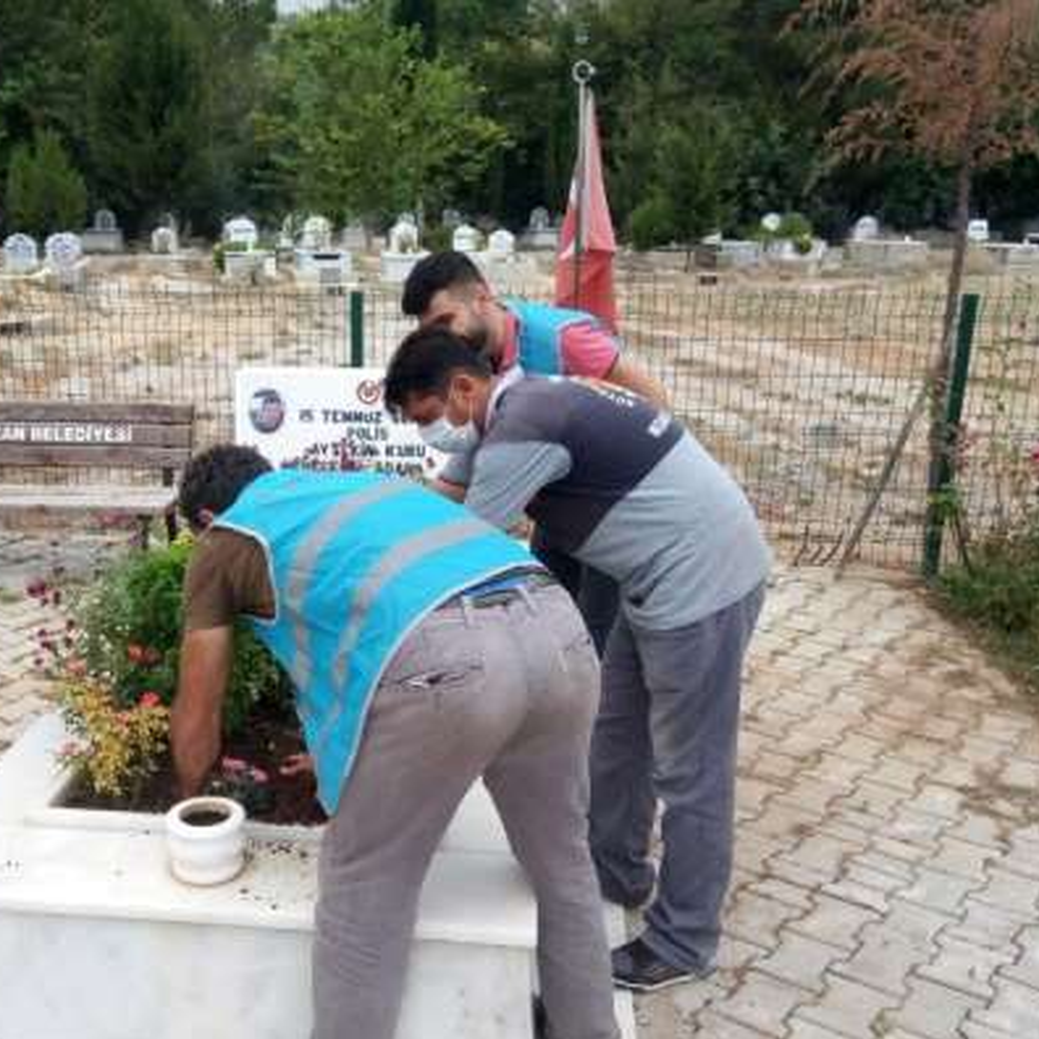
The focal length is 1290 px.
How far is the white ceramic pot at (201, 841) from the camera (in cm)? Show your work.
Edges: (206, 795), (206, 887)
Real span: about 18.7 cm
Apparent span = 887 - 795 = 92 px
Distance from the camera = focal length * real span / apparent span = 1290 * 18.7 / 92 = 262.2 cm
